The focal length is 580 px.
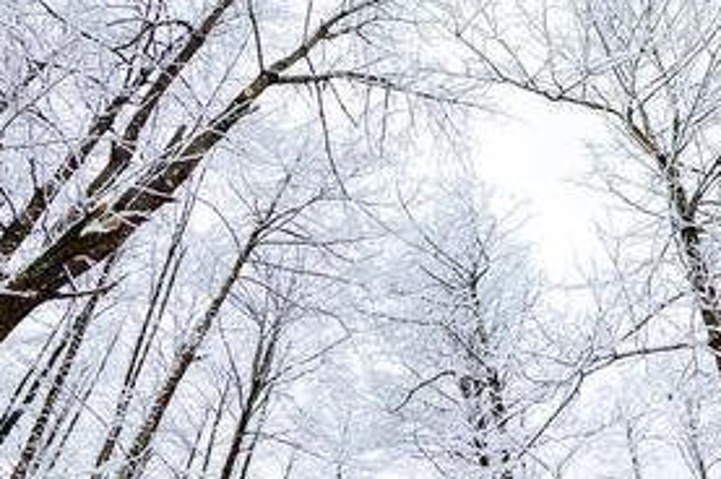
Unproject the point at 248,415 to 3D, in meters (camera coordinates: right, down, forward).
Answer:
(-1.37, 2.17, 8.40)

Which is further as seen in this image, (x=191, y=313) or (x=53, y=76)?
(x=191, y=313)

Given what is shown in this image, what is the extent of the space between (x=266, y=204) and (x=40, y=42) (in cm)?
420

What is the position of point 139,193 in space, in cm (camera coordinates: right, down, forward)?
(-127, -32, 360)

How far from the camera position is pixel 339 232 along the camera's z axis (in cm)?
794

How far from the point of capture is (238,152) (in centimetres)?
477

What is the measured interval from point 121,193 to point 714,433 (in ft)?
10.9

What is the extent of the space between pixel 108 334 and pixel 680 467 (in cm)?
1037

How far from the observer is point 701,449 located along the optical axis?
2.82 m

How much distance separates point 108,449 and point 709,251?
8.01 meters

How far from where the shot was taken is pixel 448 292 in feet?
25.5

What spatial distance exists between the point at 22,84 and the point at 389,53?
259 centimetres

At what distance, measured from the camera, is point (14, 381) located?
1051cm

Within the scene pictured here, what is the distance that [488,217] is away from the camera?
811 centimetres

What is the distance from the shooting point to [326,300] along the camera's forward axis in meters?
9.13

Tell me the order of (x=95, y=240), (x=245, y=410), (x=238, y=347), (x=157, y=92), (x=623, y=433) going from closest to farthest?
1. (x=623, y=433)
2. (x=95, y=240)
3. (x=157, y=92)
4. (x=245, y=410)
5. (x=238, y=347)

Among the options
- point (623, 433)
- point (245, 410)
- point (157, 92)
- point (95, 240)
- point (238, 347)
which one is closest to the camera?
point (623, 433)

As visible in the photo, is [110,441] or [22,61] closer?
[22,61]

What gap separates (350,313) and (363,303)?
0.24 meters

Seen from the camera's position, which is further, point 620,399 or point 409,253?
point 409,253

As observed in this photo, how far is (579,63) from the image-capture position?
136 inches

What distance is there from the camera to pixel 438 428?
23.4 ft

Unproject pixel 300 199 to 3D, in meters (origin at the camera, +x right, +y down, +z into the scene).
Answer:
(-0.74, -0.64, 8.00)
